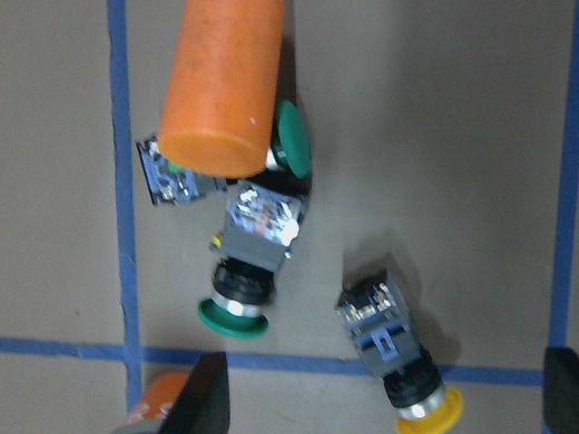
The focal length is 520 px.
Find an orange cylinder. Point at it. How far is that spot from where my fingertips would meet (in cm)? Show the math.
Where the fingertips would meet: at (381, 361), depth ≈ 16.0 cm
Orange cylinder: at (218, 112), depth ≈ 20.6 cm
Ahead = object depth − fingertip depth = 20.6 − 16.0 = 4.6 cm
Right of the fingertips ≈ -6.1 cm
Down from the fingertips ≈ -8.3 cm
Straight-line distance = √(ahead² + right² + down²) = √(4.6² + (-6.1)² + (-8.3)²) = 11.3 cm
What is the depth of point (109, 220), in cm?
29.0
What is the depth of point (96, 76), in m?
0.277
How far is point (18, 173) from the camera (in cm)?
28.8
